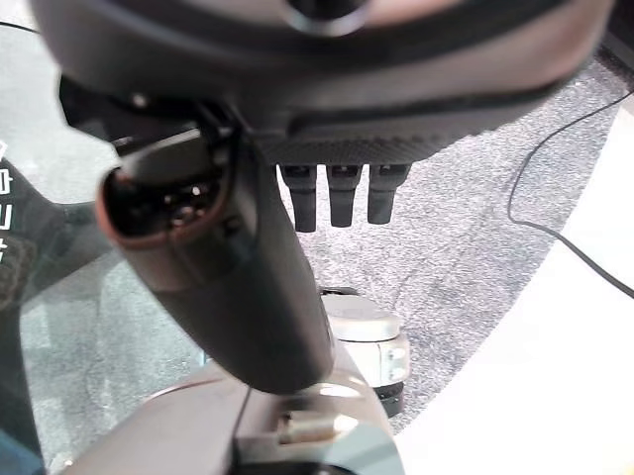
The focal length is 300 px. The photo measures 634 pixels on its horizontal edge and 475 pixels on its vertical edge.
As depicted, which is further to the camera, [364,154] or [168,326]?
[168,326]

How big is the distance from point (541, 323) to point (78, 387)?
3.360ft

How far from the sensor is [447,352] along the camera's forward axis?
66.1 cm

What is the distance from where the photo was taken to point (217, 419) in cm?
10.5

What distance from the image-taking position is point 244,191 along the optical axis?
2.49 inches

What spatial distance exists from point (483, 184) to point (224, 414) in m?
0.734

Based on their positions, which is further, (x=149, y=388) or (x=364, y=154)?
(x=149, y=388)

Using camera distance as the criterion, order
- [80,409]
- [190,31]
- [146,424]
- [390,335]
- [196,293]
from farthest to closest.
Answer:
1. [80,409]
2. [390,335]
3. [146,424]
4. [196,293]
5. [190,31]

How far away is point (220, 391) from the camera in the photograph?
119 mm

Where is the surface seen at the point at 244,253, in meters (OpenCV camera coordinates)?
(-0.015, 0.002, 0.065)

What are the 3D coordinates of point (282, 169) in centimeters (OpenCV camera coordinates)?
(-1.0, -2.5, 10.0)

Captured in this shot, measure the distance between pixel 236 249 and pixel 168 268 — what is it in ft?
0.044

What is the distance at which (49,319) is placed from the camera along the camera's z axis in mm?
664

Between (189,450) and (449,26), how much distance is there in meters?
0.121

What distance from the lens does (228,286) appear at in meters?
0.067

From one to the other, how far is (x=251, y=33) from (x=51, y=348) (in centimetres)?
87.5

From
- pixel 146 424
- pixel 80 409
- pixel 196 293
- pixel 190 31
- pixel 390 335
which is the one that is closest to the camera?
pixel 190 31

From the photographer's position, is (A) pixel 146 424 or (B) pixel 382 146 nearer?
(B) pixel 382 146

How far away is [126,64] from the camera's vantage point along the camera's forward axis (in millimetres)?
48

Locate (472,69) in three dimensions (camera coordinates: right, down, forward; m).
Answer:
(0.027, -0.029, 0.051)

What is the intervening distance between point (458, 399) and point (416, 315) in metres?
0.203

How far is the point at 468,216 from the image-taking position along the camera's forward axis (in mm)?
676

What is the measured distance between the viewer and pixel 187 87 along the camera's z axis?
52 mm
